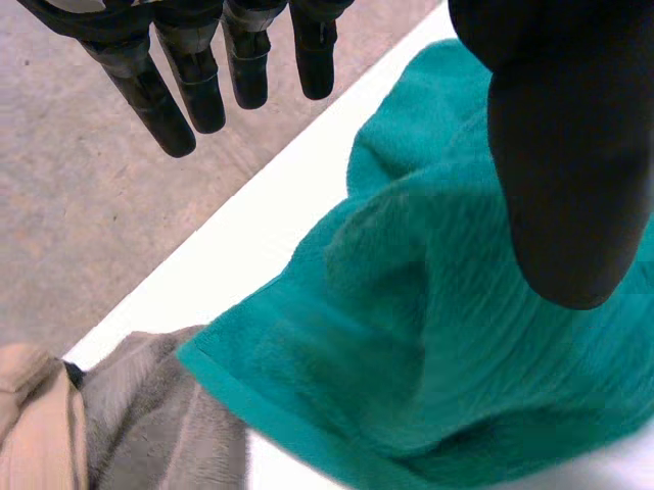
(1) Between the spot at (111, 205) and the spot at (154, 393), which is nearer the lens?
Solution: spot at (154, 393)
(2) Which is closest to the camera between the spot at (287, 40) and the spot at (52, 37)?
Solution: spot at (52, 37)
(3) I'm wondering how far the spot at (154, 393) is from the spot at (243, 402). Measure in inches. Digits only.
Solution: 3.9
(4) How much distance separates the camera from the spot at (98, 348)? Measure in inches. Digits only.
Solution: 21.6
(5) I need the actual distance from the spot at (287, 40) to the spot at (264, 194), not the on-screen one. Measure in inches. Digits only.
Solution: 11.1
